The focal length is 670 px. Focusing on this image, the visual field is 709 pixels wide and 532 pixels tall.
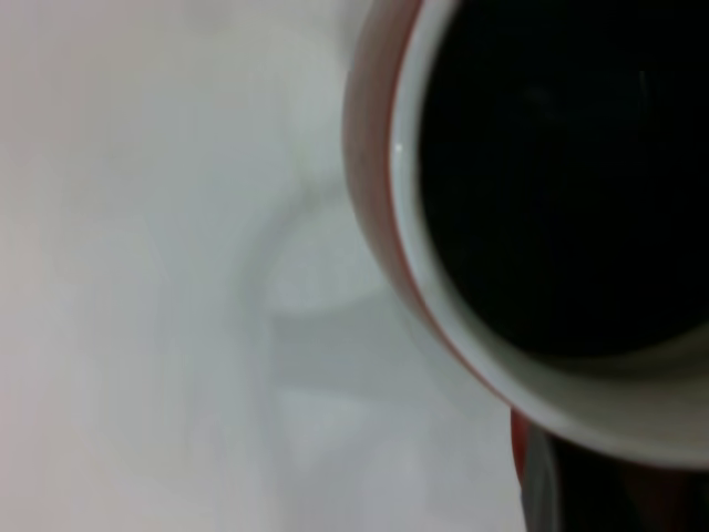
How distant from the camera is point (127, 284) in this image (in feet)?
0.622

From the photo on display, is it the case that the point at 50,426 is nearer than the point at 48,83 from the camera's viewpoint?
No

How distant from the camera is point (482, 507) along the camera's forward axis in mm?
209

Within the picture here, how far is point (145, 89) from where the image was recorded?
0.176m

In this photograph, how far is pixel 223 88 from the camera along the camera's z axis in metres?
0.176

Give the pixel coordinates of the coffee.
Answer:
[554,166]

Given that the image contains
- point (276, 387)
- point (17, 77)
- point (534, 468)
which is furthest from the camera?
point (276, 387)

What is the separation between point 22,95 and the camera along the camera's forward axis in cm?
17.6

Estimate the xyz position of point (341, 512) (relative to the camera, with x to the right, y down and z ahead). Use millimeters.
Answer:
(-2, 74, 209)

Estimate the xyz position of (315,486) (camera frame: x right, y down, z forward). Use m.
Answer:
(-0.010, 0.065, 0.207)

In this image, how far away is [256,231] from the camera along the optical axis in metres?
0.186

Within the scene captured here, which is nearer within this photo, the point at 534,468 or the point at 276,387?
the point at 534,468

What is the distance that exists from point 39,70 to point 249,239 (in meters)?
0.068

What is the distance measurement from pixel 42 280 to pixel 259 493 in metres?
0.089

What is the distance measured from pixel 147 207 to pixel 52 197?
25 mm

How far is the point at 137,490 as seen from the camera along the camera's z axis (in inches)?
8.11

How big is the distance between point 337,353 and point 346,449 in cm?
3.1

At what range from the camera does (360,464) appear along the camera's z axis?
0.672 feet
